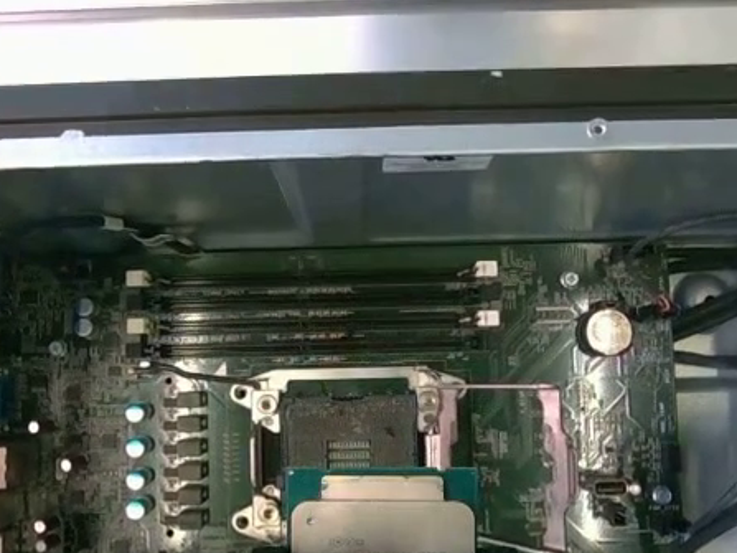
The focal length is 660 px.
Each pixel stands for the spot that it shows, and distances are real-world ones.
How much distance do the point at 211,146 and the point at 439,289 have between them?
16.2 cm

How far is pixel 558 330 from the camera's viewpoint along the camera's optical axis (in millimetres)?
290

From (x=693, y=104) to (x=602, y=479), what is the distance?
178mm

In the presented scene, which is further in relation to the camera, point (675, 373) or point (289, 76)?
point (675, 373)

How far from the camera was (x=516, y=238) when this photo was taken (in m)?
0.30

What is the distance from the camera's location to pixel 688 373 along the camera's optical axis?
0.30m

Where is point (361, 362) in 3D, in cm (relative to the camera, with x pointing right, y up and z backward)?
(-0.3, -3.8, -28.5)

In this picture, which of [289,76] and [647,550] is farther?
[647,550]

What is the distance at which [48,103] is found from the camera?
144 millimetres

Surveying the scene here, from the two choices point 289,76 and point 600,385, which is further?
point 600,385

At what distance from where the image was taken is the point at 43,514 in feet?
0.89

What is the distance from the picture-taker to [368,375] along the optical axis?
28.3 centimetres

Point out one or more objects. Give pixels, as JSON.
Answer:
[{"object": "cpu cover", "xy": [563, 472]}]

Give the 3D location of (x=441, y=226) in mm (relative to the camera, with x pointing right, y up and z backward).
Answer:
(29, 20, -270)

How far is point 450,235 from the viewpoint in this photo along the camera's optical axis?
285 millimetres

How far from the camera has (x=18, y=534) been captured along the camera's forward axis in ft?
0.87

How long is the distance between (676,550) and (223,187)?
0.741ft

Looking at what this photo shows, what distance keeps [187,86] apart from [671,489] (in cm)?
25.6
